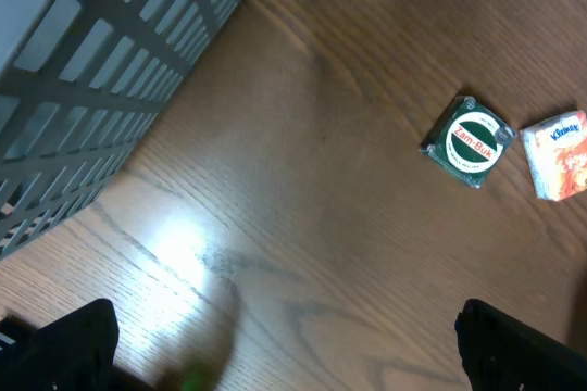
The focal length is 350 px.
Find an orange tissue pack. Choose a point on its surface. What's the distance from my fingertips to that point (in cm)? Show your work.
Where the fingertips would meet: at (280, 321), depth: about 9.5 cm
Orange tissue pack: at (558, 140), depth: about 32.1 cm
Forward = object depth - fingertip depth = 32.1 - 9.5 = 22.6 cm
Right of the fingertips: about 25.3 cm
Down from the fingertips: about -8.5 cm
Distance = sqrt(forward^2 + right^2 + down^2) = sqrt(22.6^2 + 25.3^2 + (-8.5)^2) = 35.0 cm
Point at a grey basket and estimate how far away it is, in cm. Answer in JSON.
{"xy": [32, 153], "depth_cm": 15.0}
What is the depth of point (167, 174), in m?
0.342
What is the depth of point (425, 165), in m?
0.351
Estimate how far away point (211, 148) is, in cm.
34.0
